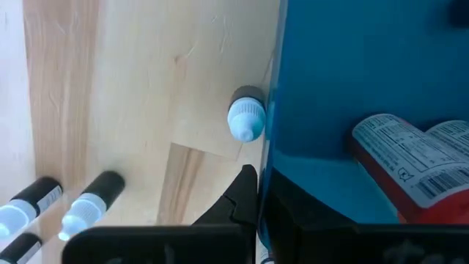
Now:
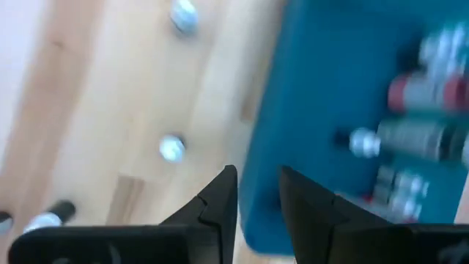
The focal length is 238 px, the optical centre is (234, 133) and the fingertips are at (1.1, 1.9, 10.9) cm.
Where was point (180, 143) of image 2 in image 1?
[257, 103]
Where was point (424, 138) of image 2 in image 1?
out of view
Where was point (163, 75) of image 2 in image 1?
out of view
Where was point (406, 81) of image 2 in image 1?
out of view
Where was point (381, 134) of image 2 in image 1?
out of view
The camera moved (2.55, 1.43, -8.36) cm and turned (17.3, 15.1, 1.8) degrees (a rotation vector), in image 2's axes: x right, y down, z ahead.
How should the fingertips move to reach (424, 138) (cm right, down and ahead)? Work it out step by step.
In image 1: out of view, so can't triangulate
Depth by eye ~ 20.5 cm
Right of the camera ~ 16.6 cm
Down from the camera ~ 0.4 cm
From the fingertips = (right, down, depth) - fingertips = (16.6, 0.4, 20.5) - (1.1, 1.9, 10.9) = (15.5, -1.5, 9.6) cm
If I closed now, would that point be between the fingertips? no
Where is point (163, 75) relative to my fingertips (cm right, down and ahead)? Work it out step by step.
In image 1: out of view, so can't triangulate
Depth by eye ~ 21.0 cm
Right of the camera = (x - centre x) * depth / focal length = (163 - 234) * 21.0 / 238 = -6.3 cm
Down from the camera = (y - centre y) * depth / focal length = (75 - 133) * 21.0 / 238 = -5.1 cm
From the fingertips = (right, down, depth) - fingertips = (-6.3, -5.1, 21.0) - (1.1, 1.9, 10.9) = (-7.4, -7.0, 10.1) cm
If I closed now, would that point be between the fingertips? no
